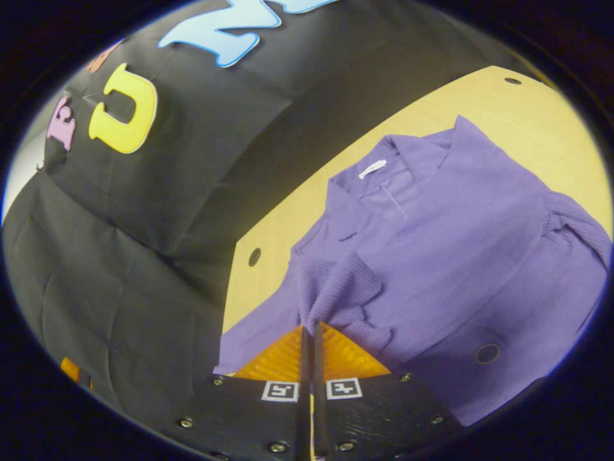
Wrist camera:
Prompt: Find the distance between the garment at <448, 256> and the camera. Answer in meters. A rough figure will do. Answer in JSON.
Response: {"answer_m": 0.17}

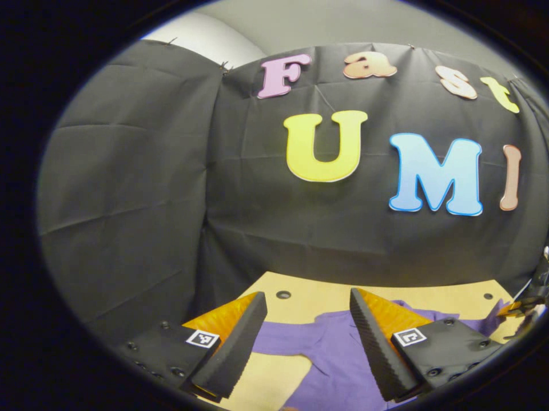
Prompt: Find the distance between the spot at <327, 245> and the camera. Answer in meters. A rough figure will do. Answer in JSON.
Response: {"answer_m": 0.70}

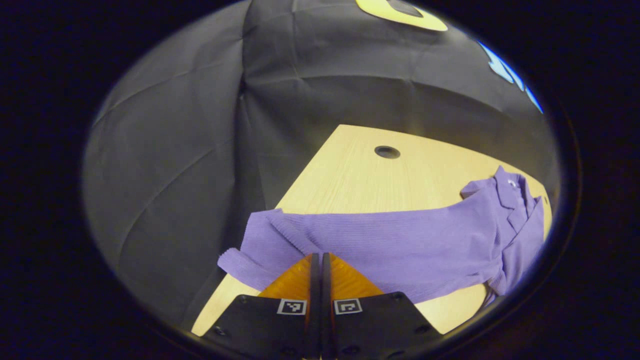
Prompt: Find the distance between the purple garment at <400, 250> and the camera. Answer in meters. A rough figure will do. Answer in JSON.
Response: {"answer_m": 0.15}

